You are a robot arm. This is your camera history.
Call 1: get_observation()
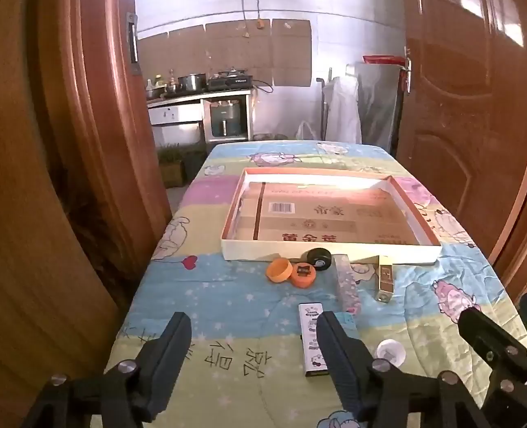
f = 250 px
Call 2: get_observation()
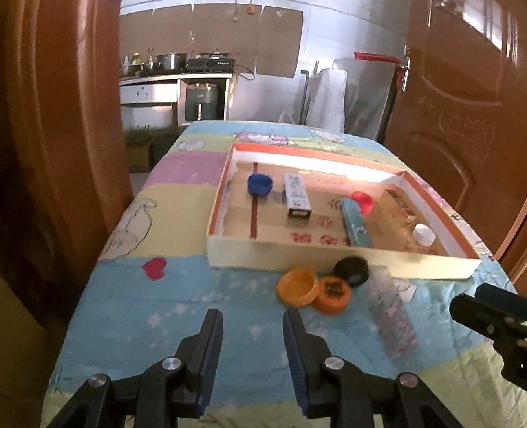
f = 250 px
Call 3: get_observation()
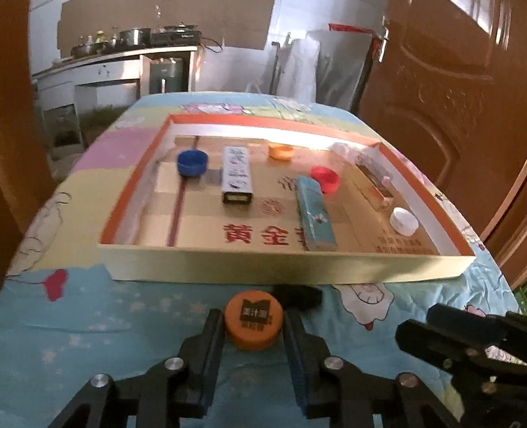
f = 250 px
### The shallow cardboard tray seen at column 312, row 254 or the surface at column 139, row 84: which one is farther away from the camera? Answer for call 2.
surface at column 139, row 84

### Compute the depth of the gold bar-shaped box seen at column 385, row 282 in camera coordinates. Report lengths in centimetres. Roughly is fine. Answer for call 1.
25

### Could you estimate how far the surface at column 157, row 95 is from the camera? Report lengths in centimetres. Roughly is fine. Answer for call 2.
146

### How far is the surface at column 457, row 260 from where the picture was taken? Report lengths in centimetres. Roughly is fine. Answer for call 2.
20

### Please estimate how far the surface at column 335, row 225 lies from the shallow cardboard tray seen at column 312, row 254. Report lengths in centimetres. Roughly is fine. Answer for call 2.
9

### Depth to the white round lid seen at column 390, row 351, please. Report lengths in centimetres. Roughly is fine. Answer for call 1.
19

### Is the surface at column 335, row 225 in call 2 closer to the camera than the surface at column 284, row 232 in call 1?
Yes

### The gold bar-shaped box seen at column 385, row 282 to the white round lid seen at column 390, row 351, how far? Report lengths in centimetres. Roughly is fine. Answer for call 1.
8

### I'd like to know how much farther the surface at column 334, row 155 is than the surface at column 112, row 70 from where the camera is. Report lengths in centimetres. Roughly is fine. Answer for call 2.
19

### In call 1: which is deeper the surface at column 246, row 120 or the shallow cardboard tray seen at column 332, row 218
surface at column 246, row 120

